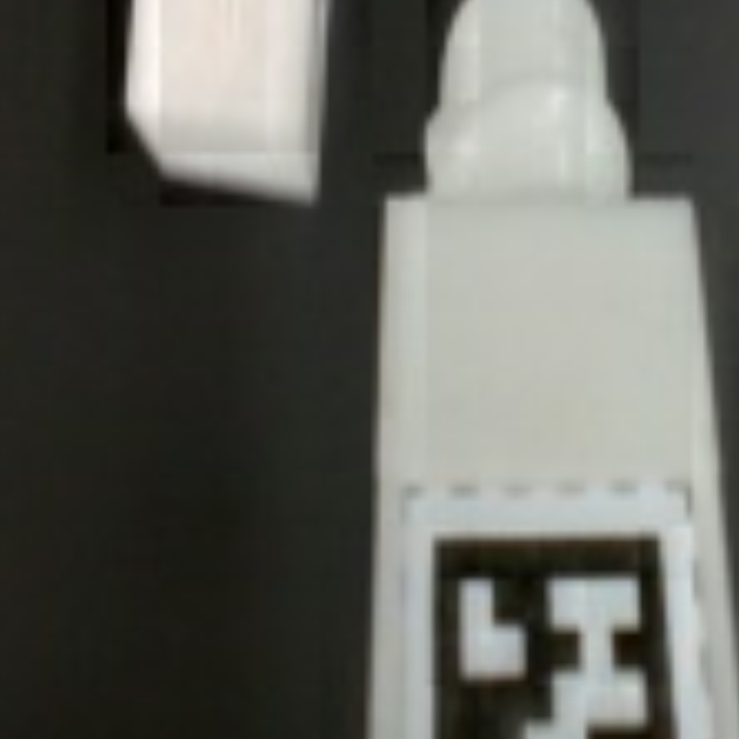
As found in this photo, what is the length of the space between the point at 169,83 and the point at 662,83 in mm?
98

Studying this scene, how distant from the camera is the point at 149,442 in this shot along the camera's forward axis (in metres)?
0.211

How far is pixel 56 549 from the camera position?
0.694 feet

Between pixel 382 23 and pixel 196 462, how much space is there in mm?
62

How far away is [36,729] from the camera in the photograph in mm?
211

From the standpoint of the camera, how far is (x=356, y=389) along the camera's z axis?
21.1cm

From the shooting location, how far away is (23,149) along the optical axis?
214 millimetres

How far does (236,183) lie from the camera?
0.698 feet

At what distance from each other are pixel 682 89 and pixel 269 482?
0.096 meters

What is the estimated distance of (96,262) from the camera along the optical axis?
0.698 feet

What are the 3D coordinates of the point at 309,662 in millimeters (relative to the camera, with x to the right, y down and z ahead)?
(-12, 32, 209)

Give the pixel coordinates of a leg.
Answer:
(549,489)

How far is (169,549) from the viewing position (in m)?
0.211

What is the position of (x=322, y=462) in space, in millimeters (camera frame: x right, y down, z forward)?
(-9, 10, 211)
